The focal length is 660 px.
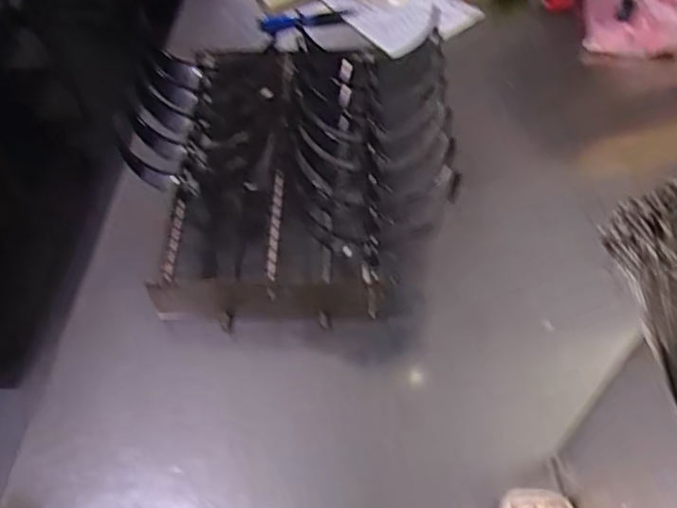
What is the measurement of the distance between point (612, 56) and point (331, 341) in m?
0.58

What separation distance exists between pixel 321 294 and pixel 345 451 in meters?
0.64

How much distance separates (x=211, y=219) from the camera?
2.273 ft

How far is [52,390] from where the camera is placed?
4.837 ft

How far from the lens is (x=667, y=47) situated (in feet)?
2.55

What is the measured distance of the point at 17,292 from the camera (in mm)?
1600

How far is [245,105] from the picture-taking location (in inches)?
27.18

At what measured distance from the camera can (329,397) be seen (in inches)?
43.55

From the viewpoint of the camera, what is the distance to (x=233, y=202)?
66.4 centimetres

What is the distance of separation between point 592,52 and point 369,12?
28.1 centimetres

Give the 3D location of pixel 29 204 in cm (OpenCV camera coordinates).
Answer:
(-67.1, -10.8, 143.0)

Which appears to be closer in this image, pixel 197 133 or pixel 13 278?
pixel 197 133

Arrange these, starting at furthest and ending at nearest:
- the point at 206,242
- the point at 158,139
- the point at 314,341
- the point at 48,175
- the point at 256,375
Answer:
the point at 48,175
the point at 256,375
the point at 314,341
the point at 206,242
the point at 158,139

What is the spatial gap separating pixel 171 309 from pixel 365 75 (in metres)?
0.29

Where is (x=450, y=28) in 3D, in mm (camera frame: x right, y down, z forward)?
(148, -296, 865)

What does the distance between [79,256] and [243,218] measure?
1.00 meters

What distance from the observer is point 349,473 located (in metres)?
1.12

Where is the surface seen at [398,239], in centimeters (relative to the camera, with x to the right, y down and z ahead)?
(5.3, -1.3, 57.7)

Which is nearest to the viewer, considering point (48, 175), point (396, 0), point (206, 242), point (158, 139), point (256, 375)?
point (158, 139)

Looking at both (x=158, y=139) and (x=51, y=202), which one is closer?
(x=158, y=139)

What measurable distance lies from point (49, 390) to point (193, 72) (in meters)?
1.07

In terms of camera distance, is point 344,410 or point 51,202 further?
point 51,202

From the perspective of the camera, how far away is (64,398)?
57.64 inches
